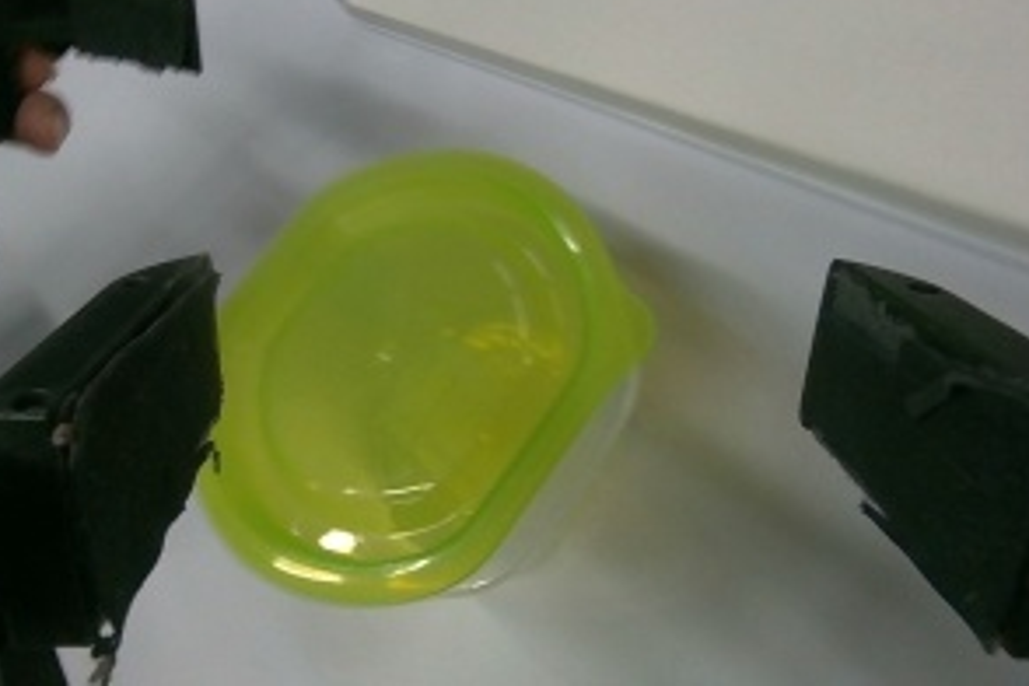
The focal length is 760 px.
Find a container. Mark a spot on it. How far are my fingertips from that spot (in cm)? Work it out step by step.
Where the fingertips would meet: pixel (496, 309), depth ≈ 11.2 cm
Container: pixel (425, 372), depth ≈ 15.9 cm
Ahead = object depth - fingertip depth = 15.9 - 11.2 = 4.7 cm
Right of the fingertips ≈ -1.1 cm
Down from the fingertips ≈ 1.6 cm
Total distance = sqrt(ahead^2 + right^2 + down^2) = sqrt(4.7^2 + (-1.1)^2 + 1.6^2) = 5.1 cm
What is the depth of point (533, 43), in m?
0.268
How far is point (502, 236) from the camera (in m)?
0.164
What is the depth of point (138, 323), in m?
0.073
